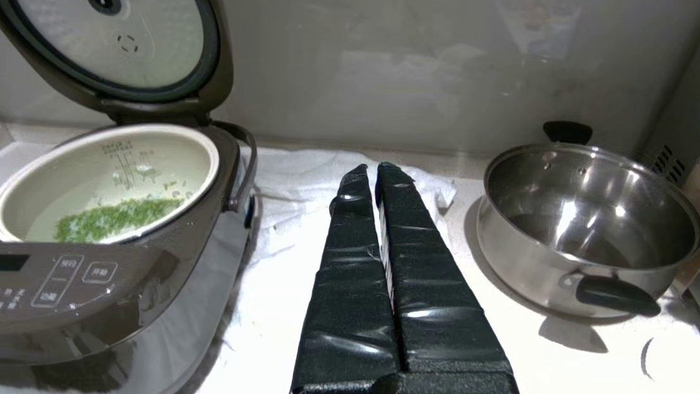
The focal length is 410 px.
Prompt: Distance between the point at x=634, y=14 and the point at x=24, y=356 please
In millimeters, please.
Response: 746

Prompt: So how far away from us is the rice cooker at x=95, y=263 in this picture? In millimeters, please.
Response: 297

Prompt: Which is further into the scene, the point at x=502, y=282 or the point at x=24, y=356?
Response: point at x=502, y=282

